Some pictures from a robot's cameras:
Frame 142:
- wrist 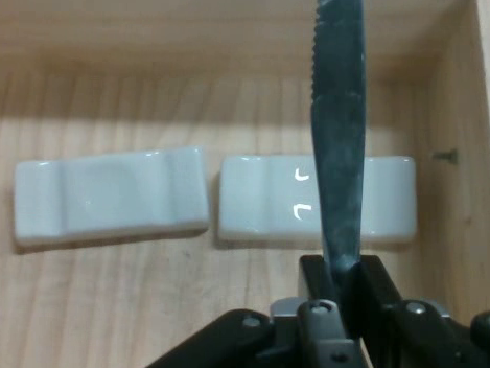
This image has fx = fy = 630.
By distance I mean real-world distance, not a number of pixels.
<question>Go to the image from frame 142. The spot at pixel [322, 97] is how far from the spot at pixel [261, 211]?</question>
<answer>around 16.8 cm</answer>
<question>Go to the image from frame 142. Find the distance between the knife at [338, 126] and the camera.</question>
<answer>around 17.0 cm</answer>
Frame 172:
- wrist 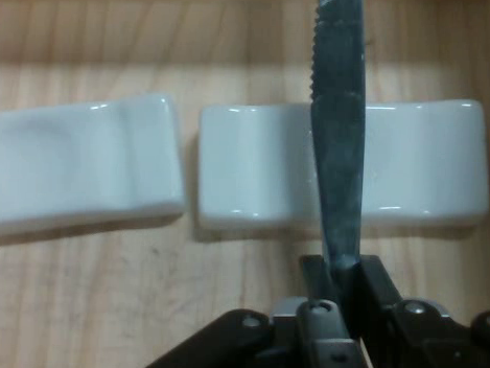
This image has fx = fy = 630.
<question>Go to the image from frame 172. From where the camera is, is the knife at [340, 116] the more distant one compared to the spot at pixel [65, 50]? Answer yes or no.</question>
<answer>no</answer>
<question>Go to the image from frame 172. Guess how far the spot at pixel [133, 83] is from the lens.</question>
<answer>around 26.1 cm</answer>
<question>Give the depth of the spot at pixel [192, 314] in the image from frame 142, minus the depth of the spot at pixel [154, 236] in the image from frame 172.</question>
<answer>9.4 cm</answer>
